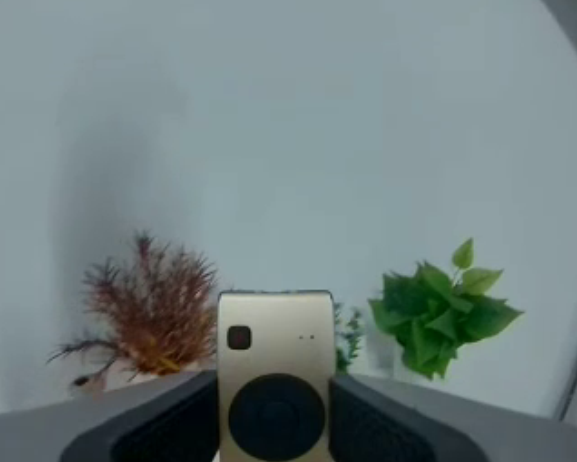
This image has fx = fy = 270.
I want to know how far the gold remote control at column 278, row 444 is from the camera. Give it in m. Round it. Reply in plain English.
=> Looks like 0.09 m.
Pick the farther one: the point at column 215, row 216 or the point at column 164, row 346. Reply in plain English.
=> Looks like the point at column 215, row 216.
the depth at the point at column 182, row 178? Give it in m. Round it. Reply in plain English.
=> Roughly 0.48 m.
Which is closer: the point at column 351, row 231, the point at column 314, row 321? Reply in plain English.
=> The point at column 314, row 321 is closer.
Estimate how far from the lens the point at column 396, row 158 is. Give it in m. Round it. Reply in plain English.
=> Depth: 0.52 m.
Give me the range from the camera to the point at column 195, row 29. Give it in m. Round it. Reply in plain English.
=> The point at column 195, row 29 sits about 0.45 m away.
